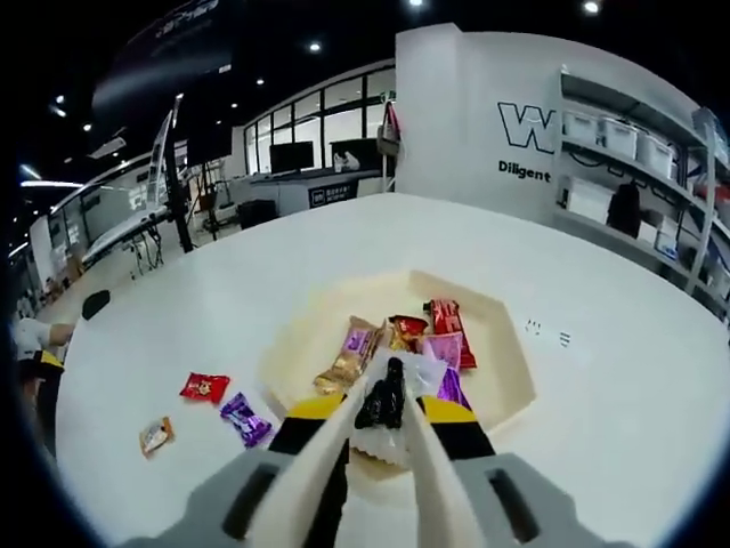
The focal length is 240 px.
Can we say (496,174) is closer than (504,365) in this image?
No

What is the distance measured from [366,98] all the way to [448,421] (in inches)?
147.98

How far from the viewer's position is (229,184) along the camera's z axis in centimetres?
351.0

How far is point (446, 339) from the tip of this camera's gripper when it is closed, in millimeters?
63

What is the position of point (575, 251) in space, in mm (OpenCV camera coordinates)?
(487, -88, 445)

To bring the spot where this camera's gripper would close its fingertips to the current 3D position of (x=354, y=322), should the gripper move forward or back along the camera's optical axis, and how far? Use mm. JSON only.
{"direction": "forward", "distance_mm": 84}

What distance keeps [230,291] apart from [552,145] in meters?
2.47

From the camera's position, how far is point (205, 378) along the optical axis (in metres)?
0.16

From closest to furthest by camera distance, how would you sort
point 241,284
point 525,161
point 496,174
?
point 241,284, point 525,161, point 496,174

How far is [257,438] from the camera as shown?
0.398ft

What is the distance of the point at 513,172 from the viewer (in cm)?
183.5

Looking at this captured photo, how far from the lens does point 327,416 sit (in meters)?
0.08

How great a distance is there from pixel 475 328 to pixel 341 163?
7.095 ft

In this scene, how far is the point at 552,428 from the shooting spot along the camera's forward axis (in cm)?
12.5

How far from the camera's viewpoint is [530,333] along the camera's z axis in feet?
0.72

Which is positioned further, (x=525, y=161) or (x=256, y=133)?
(x=256, y=133)

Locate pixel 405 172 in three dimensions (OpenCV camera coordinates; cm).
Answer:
(26.6, -117.7, 226.2)

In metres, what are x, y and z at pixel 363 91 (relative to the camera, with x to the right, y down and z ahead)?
(-0.237, -2.813, 2.599)

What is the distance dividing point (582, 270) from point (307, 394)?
0.52 metres

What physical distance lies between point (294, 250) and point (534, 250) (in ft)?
1.58

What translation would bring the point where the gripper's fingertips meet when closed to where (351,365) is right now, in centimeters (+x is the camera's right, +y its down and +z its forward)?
(-3.1, 0.1, 3.6)

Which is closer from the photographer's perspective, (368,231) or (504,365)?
(504,365)

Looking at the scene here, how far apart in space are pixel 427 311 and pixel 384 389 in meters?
0.13

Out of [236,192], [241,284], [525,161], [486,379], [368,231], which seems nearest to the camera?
[486,379]

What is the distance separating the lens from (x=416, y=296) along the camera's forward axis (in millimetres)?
264

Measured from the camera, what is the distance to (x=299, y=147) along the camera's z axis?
2.25 m

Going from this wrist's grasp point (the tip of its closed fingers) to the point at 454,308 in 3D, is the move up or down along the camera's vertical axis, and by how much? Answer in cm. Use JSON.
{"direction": "up", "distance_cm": 3.5}
